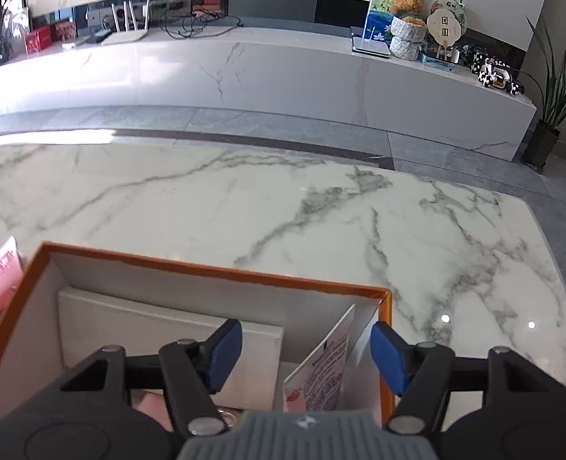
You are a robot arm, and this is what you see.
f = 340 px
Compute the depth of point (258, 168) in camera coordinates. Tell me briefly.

In this image, the depth of point (258, 168) is roughly 39.7 cm.

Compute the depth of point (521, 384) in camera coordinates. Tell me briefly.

In this image, the depth of point (521, 384) is roughly 6.9 cm.

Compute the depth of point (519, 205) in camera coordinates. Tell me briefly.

In this image, the depth of point (519, 205) is roughly 37.8 cm.

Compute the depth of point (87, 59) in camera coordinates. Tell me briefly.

In this image, the depth of point (87, 59) is roughly 124.6 cm.

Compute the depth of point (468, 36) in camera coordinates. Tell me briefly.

In this image, the depth of point (468, 36) is roughly 101.9 cm.

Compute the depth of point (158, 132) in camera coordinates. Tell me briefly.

In this image, the depth of point (158, 132) is roughly 120.2 cm.

